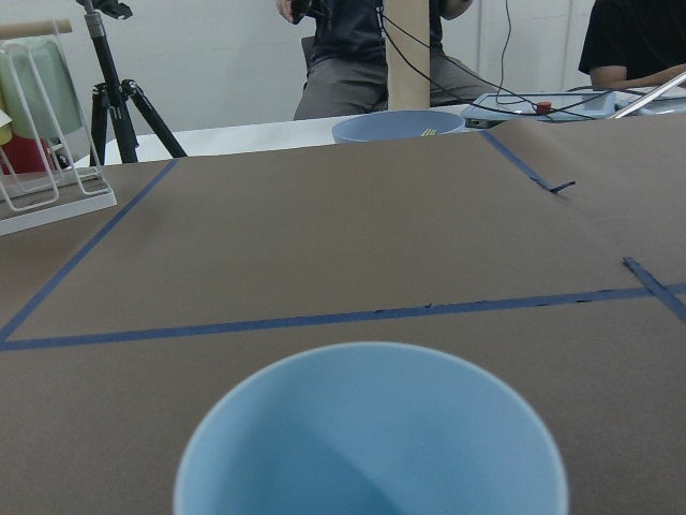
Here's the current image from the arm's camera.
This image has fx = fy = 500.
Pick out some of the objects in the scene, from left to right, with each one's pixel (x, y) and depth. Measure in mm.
white dish rack: [41, 102], 481 mm
black tripod: [112, 96], 747 mm
blue plastic bowl: [389, 124], 821 mm

